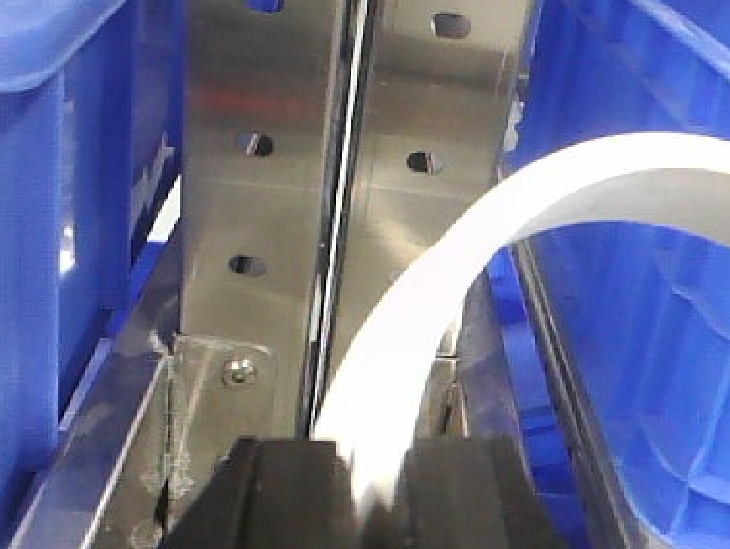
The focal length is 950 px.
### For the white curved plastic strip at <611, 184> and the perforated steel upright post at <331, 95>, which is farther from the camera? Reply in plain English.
The perforated steel upright post.

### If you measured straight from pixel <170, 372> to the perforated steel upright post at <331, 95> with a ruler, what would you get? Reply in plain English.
approx 12.9 cm

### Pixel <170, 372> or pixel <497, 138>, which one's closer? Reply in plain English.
Pixel <497, 138> is nearer.

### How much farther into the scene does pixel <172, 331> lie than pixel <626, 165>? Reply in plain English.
Pixel <172, 331> is 21.1 cm farther back.

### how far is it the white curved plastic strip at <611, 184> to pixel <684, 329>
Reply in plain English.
Close to 19.3 cm.

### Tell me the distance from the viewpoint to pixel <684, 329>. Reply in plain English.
I'd say 33.8 cm.

